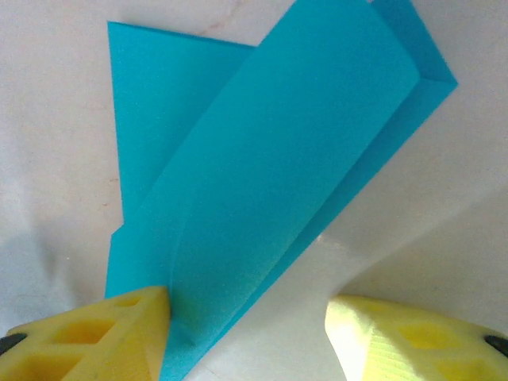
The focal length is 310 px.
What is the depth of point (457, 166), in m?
0.061
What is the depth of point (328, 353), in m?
0.097
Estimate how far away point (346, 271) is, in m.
0.081
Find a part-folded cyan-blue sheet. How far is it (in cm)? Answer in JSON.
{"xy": [248, 143], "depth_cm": 7.1}
